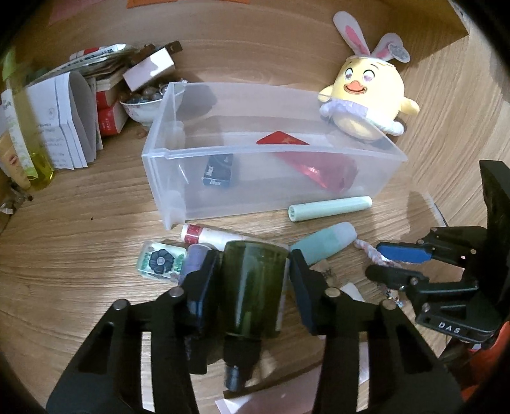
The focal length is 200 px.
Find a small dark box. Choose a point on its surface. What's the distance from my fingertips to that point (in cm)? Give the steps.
Where the fingertips would meet: at (254, 257), depth ≈ 13.1 cm
Small dark box: at (219, 172), depth ≈ 12.7 cm
Ahead = object depth - fingertip depth = 12.7 - 13.1 = -0.4 cm
Right of the fingertips ≈ -2.4 cm
Down from the fingertips ≈ -5.7 cm
Straight-line distance = √(ahead² + right² + down²) = √((-0.4)² + (-2.4)² + (-5.7)²) = 6.2 cm
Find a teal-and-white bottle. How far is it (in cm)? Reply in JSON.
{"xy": [324, 242], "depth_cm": 15.6}
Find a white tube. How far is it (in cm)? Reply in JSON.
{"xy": [210, 234], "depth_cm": 14.4}
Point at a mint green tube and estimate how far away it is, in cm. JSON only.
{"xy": [330, 208], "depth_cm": 18.5}
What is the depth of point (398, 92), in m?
0.235
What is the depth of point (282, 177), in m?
0.149
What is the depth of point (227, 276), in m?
0.099
